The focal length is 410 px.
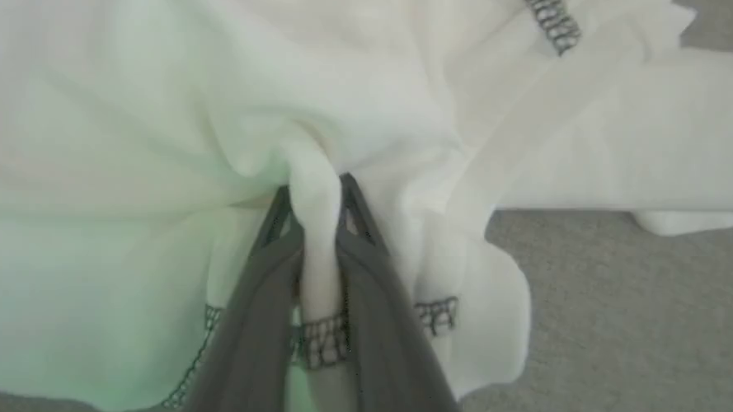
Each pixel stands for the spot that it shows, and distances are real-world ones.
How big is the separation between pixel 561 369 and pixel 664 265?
5.2cm

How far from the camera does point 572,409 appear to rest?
5.66 inches

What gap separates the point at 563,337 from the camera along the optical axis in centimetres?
14.3

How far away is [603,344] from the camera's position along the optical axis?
147 mm

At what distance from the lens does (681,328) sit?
15.4 centimetres

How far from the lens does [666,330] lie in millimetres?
153

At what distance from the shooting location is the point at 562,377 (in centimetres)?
14.3

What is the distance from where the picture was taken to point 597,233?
14.6 cm

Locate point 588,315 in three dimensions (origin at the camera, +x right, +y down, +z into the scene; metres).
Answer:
(0.071, 0.035, 0.146)

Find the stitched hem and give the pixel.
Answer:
[318,344]

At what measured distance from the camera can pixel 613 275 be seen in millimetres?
149

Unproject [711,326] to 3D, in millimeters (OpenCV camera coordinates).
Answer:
(117, 41, 157)
